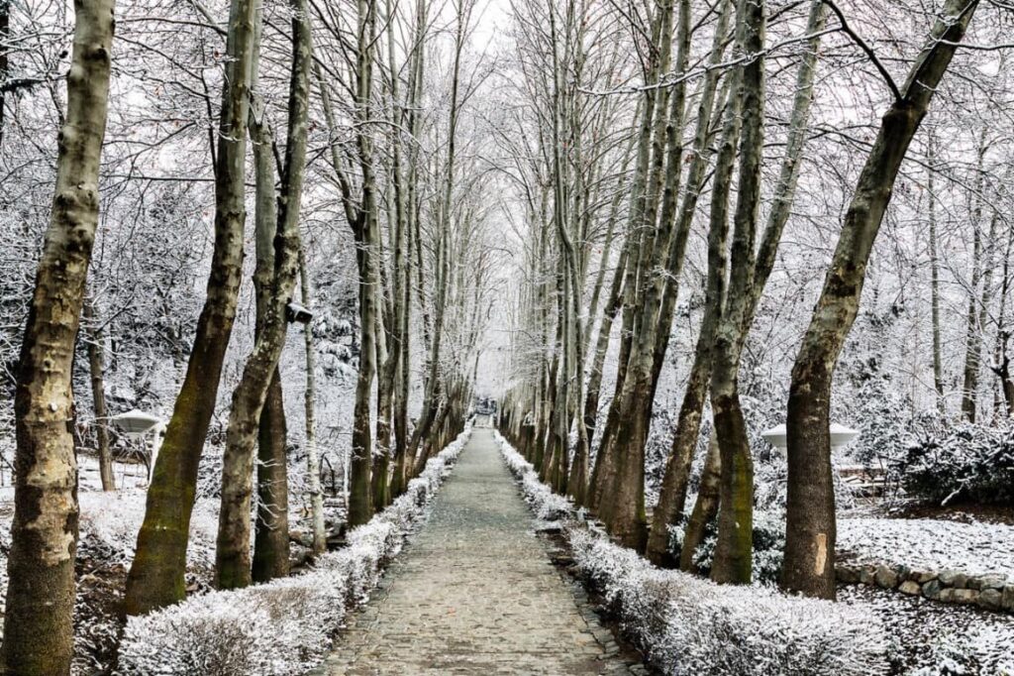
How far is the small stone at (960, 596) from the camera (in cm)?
636.3
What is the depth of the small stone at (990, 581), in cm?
616.8
